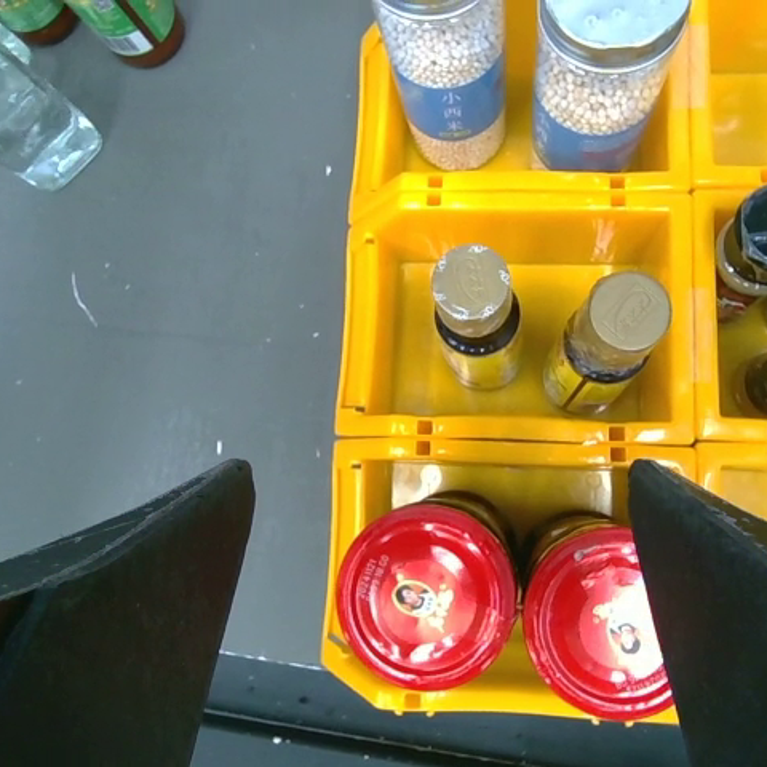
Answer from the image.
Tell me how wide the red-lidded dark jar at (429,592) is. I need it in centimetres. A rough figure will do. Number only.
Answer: 7
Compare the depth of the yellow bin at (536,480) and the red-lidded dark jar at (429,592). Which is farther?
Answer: yellow bin
